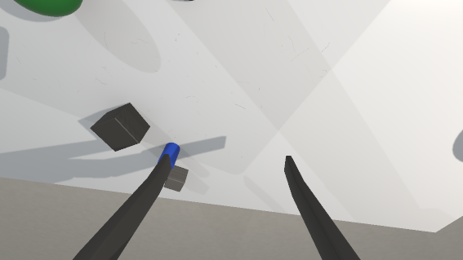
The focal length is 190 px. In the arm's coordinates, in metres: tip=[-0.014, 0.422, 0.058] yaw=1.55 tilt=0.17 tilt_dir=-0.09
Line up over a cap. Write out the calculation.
Cap: at (172, 152)
Going straight down, the gripper lands at: (230, 123)
Gap right in the picture ≈ -0.066 m
Gap up in the picture ≈ -0.030 m
Picture right, in the arm's axes = (cos(yaw), sin(yaw)) = (cos(1.55), sin(1.55)) = (0.021, 1.000)
Picture up, in the arm's axes = (-sin(yaw), cos(yaw)) = (-1.000, 0.021)
Move = gap right · picture right + gap up · picture up = -0.066 · (0.021, 1.000) + (-0.030) · (-1.000, 0.021) = (0.029, -0.067) m
New position = tip + move = (-0.014, 0.422) + (0.029, -0.067) = (0.015, 0.355) m
Length of the move = √(0.029² + (-0.067)²) = 0.073 m
Lined up already (within 0.02 m)? 0.073 ≥ 0.02, so no
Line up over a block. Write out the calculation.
Block: at (176, 178)
Going straight down, the gripper lands at: (230, 123)
Gap right in the picture ≈ -0.068 m
Gap up in the picture ≈ -0.072 m
Picture right, in the arm's axes = (cos(yaw), sin(yaw)) = (cos(1.55), sin(1.55)) = (0.021, 1.000)
Picture up, in the arm's axes = (-sin(yaw), cos(yaw)) = (-1.000, 0.021)
Move = gap right · picture right + gap up · picture up = -0.068 · (0.021, 1.000) + (-0.072) · (-1.000, 0.021) = (0.071, -0.070) m
New position = tip + move = (-0.014, 0.422) + (0.071, -0.070) = (0.057, 0.352) m
Length of the move = √(0.071² + (-0.070)²) = 0.100 m
Lined up already (within 0.02 m)? 0.100 ≥ 0.02, so no
